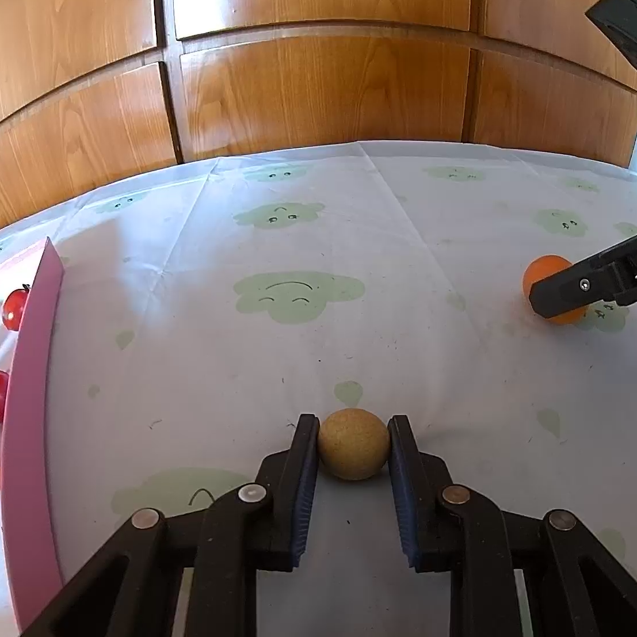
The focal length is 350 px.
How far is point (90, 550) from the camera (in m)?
0.081
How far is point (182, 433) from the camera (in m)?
0.122
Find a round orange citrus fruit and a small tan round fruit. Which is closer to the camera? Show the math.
Round orange citrus fruit: at (544, 266), depth ≈ 16.2 cm
Small tan round fruit: at (352, 435), depth ≈ 10.4 cm
Comparison: 10.4 < 16.2
Closer to the camera: small tan round fruit
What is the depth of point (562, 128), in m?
0.420
